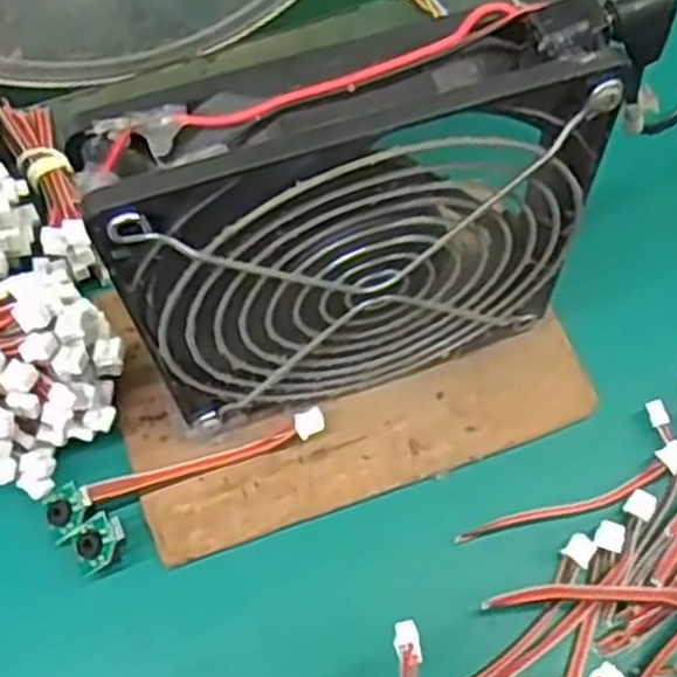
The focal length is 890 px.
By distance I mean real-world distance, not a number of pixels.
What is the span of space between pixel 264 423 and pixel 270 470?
16 millimetres

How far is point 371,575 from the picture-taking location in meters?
0.262

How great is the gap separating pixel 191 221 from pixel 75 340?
0.089 metres

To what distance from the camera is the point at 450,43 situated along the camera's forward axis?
190 millimetres

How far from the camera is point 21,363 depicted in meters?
0.255

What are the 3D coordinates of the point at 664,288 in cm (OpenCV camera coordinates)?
(11.2, -1.7, 30.4)

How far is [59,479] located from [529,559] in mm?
144

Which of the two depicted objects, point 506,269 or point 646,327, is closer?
point 506,269

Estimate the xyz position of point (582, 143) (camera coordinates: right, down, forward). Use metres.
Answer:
(0.059, -0.047, 0.214)

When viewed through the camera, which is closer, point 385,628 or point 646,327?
point 385,628

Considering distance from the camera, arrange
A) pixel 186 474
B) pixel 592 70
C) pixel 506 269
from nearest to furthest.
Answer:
pixel 592 70 < pixel 506 269 < pixel 186 474

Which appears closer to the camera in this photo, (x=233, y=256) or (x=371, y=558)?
(x=233, y=256)

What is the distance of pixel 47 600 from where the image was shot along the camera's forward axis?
10.42 inches

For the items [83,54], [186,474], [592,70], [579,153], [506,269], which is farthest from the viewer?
[83,54]

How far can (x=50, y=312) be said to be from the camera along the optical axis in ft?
0.850

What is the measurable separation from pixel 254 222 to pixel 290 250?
1.7cm

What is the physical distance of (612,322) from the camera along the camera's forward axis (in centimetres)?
29.7

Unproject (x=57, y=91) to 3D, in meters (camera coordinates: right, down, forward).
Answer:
(-0.107, -0.094, 0.346)

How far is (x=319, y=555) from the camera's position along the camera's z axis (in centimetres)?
26.4

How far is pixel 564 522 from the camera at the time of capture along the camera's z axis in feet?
0.871

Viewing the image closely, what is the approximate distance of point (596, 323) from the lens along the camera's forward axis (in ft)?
0.973

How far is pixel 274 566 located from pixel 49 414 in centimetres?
7.9

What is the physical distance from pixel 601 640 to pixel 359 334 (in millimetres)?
112
